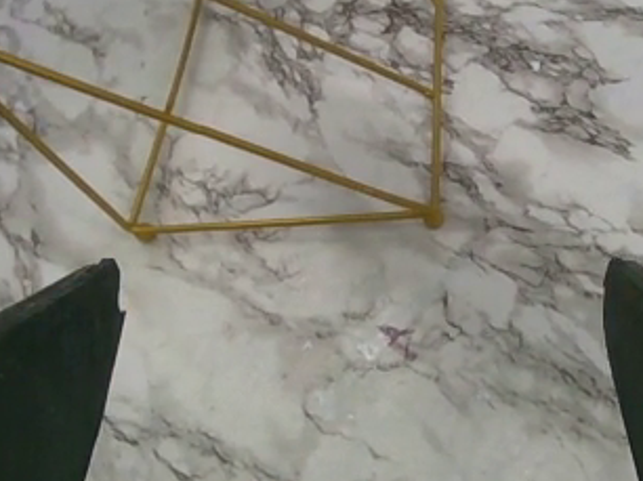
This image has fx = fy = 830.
real distance the spot at pixel x=520, y=393 to the spot at pixel x=372, y=47 ... 26 cm
farther from camera (the spot at pixel x=520, y=393 vs the spot at pixel x=360, y=118) ... The spot at pixel x=360, y=118
Distance (the spot at pixel x=538, y=238, the spot at pixel x=360, y=118) ... 15 cm
